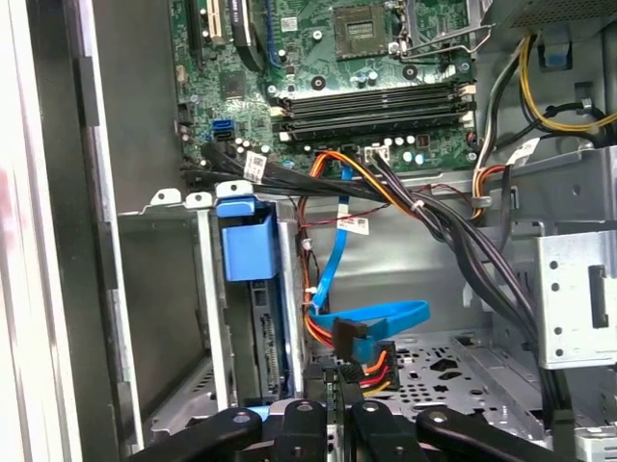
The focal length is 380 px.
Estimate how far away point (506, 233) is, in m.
0.243
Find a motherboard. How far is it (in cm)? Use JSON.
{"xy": [287, 81], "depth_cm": 32.0}
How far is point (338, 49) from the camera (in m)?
0.314
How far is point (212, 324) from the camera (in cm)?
19.1
